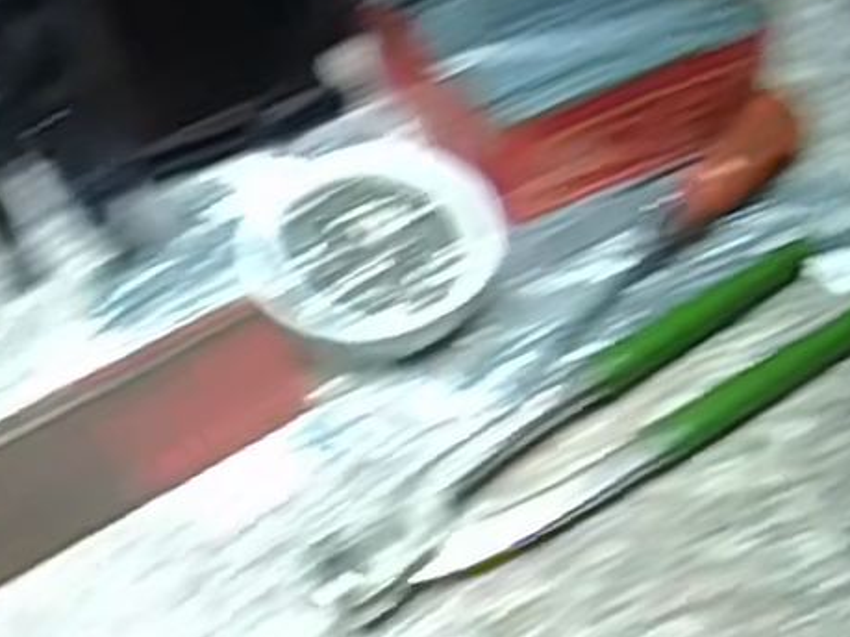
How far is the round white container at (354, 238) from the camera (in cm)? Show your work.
Edge pixels: (235, 249), (508, 249)
Actual span ≈ 8.6 cm
Span in the image = 508 - 235 = 273 px
Focal length ≈ 1450 px
Depth = focal length × actual span / span in the image = 1450 × 8.6 / 273 = 45.7 cm
